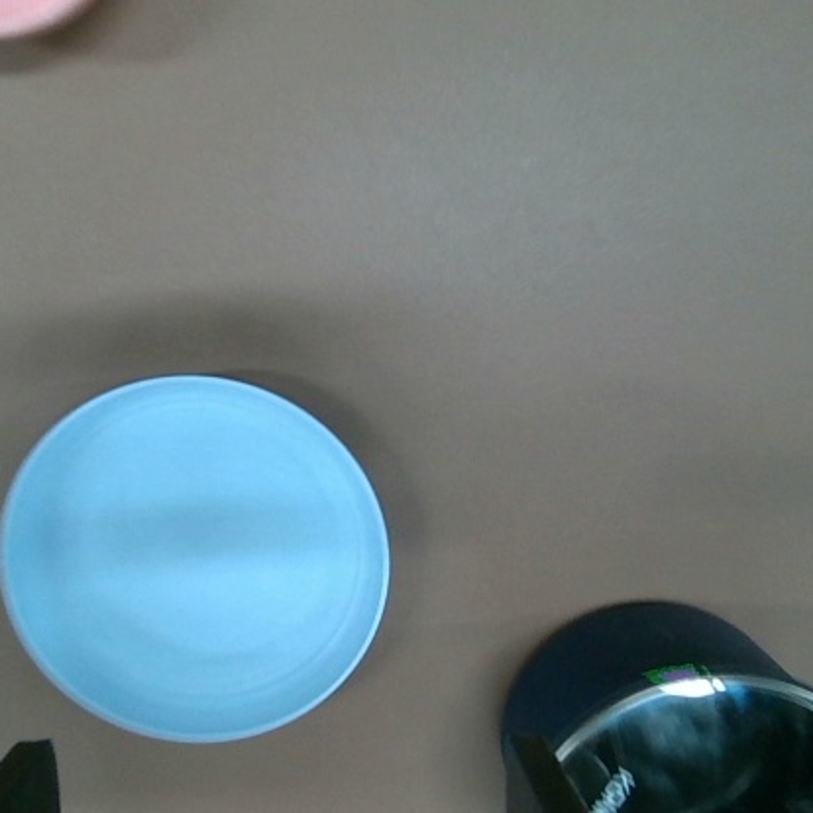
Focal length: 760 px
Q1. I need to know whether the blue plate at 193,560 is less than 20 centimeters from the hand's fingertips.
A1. no

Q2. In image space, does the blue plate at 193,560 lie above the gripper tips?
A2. yes

